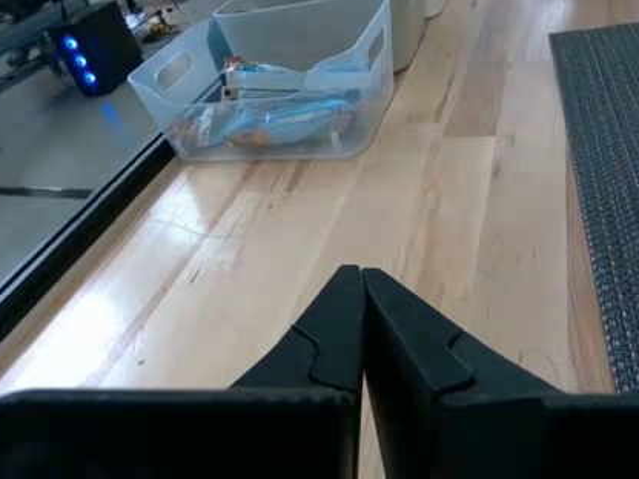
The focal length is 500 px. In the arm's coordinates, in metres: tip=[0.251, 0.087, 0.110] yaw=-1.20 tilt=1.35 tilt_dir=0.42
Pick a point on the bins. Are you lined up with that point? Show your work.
Bins: at (275, 80)
Spot straight below the gripper: below the image
Error right in the image ≈ -0.054 m
Error up in the image ≈ 0.277 m
Image right, in the arm's axes = (cos(yaw), sin(yaw)) = (cos(-1.20), sin(-1.20)) = (0.362, -0.932)
Image up, in the arm's axes = (-sin(yaw), cos(yaw)) = (0.932, 0.362)
Move = error right × image right + error up × image up = -0.054 × (0.362, -0.932) + 0.277 × (0.932, 0.362) = (0.239, 0.151) m
New position = tip + move = (0.251, 0.087) + (0.239, 0.151) = (0.490, 0.238) m
Distance to move = √(0.239² + 0.151²) = 0.283 m
Lined up (within 0.02 m)? 0.283 ≥ 0.02, so no
